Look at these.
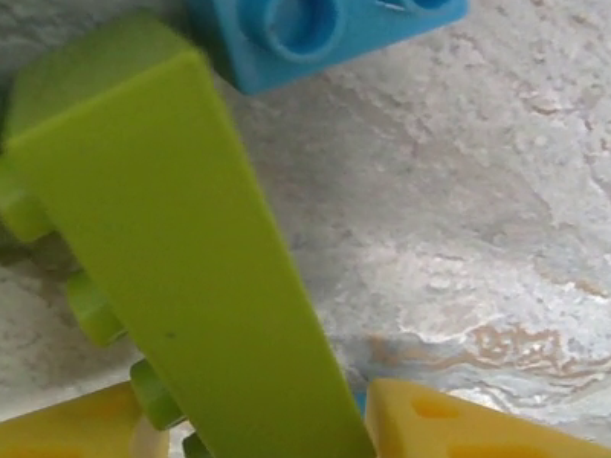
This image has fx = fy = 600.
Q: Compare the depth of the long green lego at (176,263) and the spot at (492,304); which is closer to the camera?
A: the long green lego at (176,263)
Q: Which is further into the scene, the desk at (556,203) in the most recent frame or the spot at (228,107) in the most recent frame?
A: the desk at (556,203) in the most recent frame
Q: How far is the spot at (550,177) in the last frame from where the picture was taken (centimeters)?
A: ~12.1 centimeters
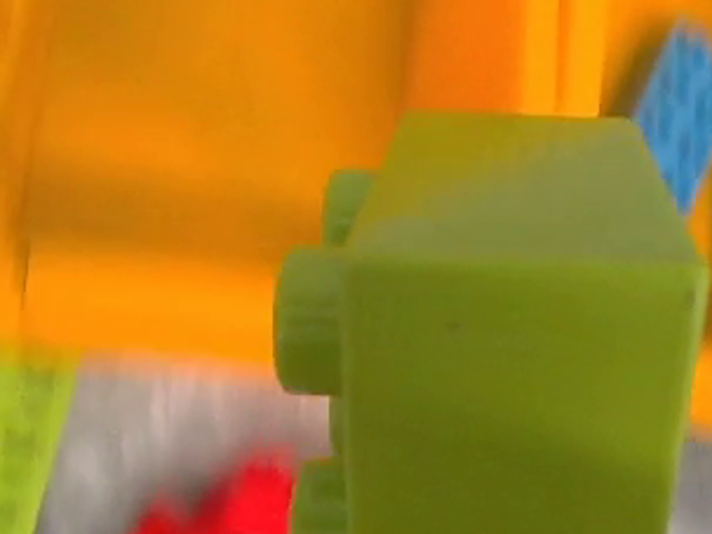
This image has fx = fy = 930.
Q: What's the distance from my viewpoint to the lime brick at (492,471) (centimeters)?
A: ~5.0 centimeters
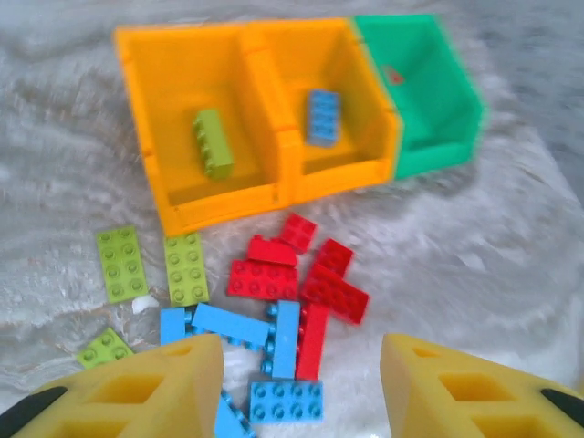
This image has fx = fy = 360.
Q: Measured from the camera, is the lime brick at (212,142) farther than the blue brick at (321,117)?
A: nope
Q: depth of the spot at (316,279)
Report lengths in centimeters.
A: ~34.1 centimeters
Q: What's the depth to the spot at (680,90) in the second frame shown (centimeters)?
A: ~29.3 centimeters
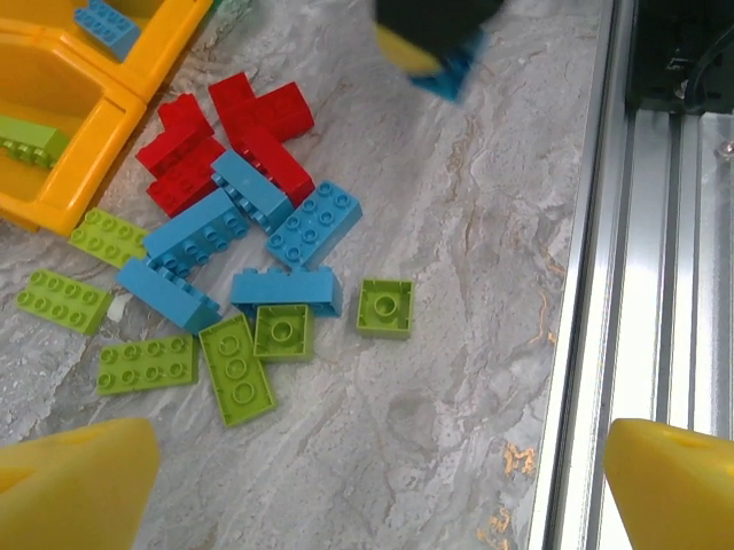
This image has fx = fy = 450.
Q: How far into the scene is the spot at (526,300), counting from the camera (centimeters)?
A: ~28.1 centimeters
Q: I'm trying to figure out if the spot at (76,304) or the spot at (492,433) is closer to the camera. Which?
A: the spot at (492,433)
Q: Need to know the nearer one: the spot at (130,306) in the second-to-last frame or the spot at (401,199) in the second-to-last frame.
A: the spot at (130,306) in the second-to-last frame
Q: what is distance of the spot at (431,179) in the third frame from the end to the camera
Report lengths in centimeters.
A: ~5.9 centimeters
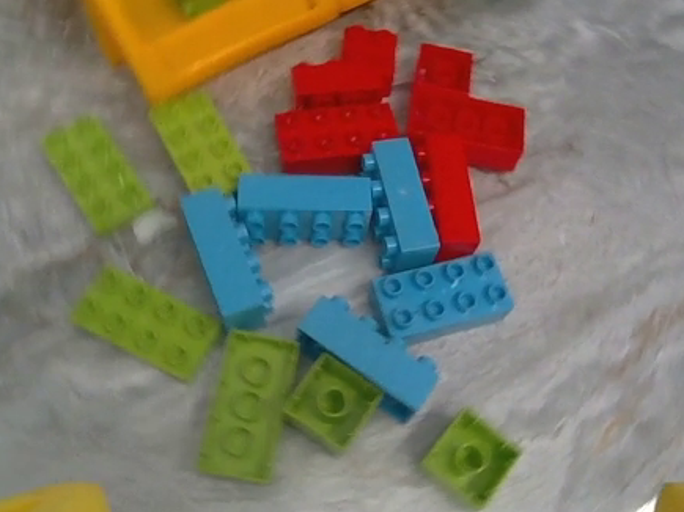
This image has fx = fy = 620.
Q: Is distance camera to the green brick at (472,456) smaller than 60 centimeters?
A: yep
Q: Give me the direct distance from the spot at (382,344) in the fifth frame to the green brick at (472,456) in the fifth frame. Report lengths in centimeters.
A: ~6.3 centimeters
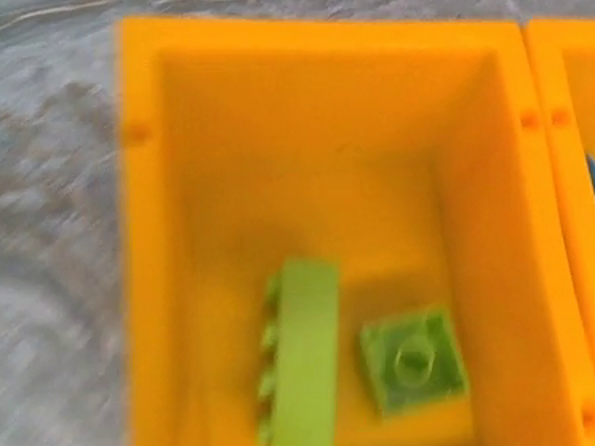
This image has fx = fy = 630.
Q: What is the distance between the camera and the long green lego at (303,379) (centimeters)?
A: ~19.6 centimeters
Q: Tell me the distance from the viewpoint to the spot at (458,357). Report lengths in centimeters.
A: ~20.9 centimeters
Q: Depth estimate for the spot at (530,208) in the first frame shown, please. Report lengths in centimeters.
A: ~12.3 centimeters
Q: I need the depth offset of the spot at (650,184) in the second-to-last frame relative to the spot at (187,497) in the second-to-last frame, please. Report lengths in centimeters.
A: ~9.4 centimeters
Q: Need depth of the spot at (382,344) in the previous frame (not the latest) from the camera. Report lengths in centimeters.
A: ~26.7 centimeters
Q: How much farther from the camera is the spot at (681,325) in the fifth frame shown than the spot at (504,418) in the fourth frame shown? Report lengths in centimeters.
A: 6.0 centimeters
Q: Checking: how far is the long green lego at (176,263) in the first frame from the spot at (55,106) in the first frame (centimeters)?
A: ~1.9 centimeters
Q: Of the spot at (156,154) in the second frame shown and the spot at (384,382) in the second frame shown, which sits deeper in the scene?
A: the spot at (156,154) in the second frame shown
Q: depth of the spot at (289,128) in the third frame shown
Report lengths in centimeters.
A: ~32.2 centimeters
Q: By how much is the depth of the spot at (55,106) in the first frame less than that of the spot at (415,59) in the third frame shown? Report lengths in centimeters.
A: 41.0 centimeters
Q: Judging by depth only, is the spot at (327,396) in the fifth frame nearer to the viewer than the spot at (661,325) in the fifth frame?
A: yep
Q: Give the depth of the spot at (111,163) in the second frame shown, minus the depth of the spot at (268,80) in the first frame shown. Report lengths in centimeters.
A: 18.3 centimeters
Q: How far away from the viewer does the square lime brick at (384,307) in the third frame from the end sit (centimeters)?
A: ~27.6 centimeters
